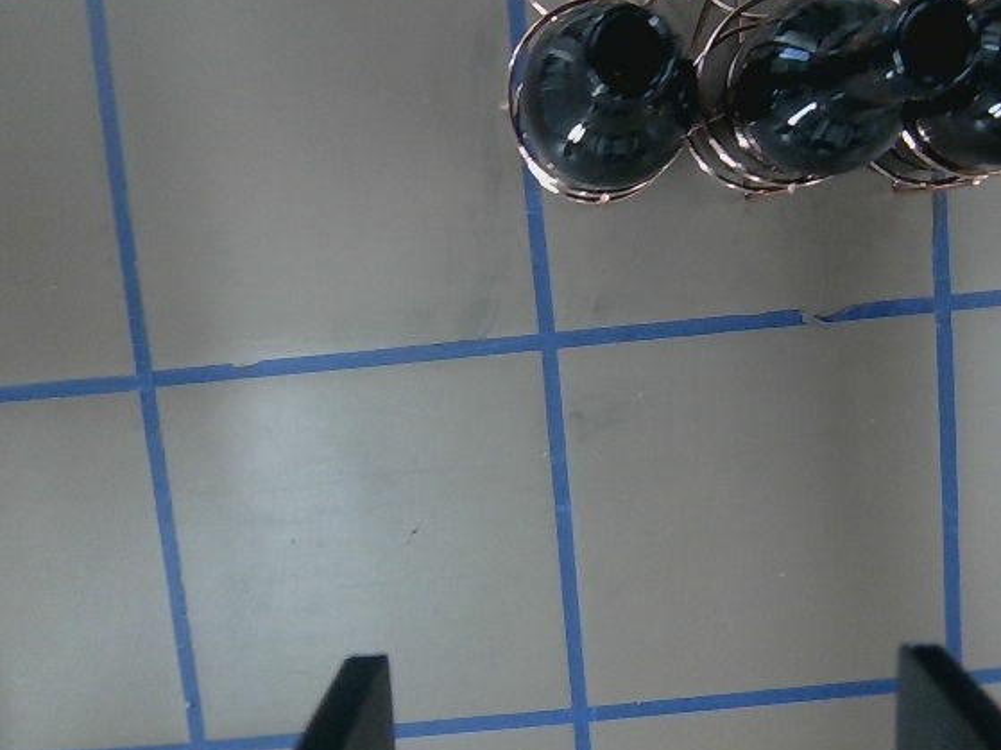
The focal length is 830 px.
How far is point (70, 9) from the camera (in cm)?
47.3
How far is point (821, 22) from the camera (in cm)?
32.1
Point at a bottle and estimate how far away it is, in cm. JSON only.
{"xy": [615, 124], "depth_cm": 30.5}
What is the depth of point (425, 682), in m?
0.525
